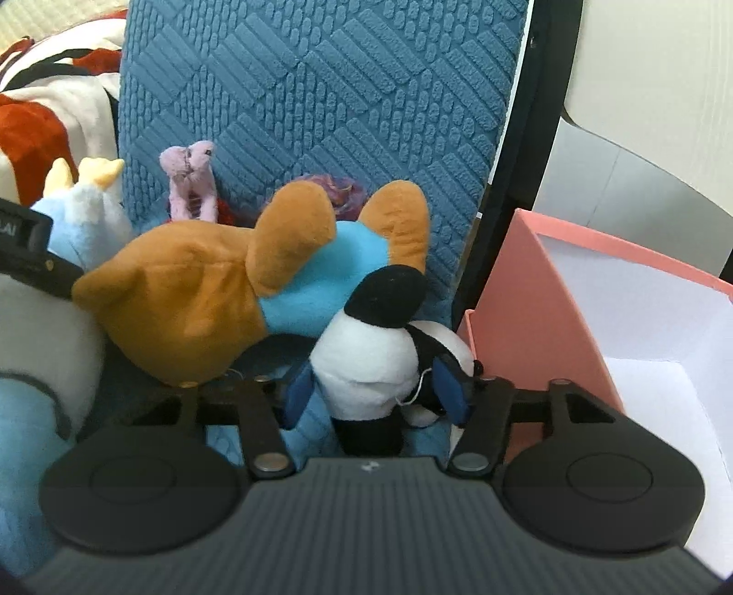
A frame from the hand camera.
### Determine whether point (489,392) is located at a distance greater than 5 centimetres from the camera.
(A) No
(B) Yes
(B) Yes

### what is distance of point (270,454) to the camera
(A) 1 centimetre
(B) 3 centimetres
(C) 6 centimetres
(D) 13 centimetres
(C) 6 centimetres

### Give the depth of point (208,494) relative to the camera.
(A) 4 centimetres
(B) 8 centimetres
(A) 4 centimetres

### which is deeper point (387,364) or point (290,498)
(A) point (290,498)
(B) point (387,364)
(B) point (387,364)

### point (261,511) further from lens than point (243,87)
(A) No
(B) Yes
(A) No

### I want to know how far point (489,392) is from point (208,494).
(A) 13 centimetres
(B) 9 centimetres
(B) 9 centimetres

